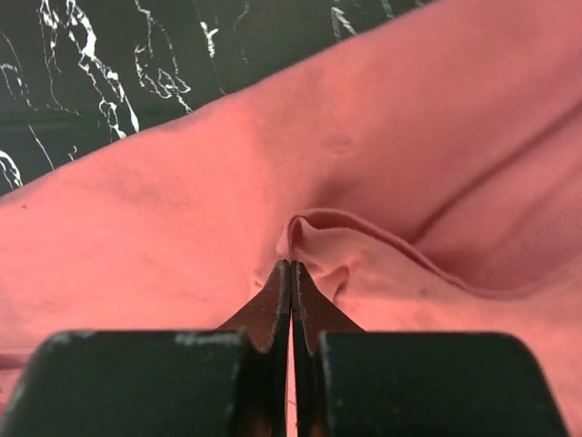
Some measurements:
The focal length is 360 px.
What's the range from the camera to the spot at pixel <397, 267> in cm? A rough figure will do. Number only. 15
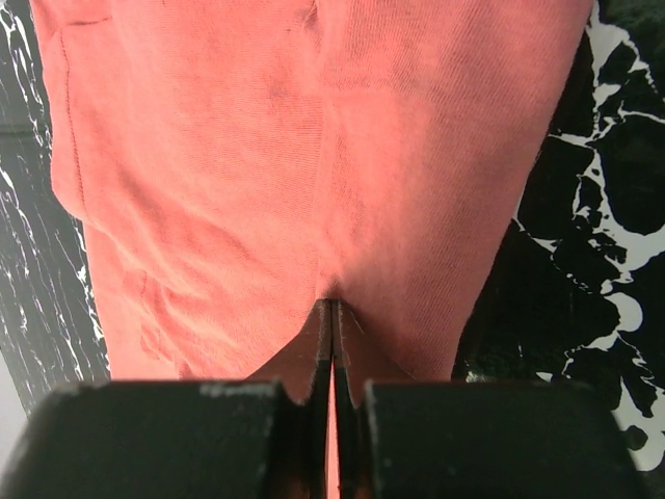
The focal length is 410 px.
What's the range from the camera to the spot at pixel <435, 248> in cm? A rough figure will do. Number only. 11
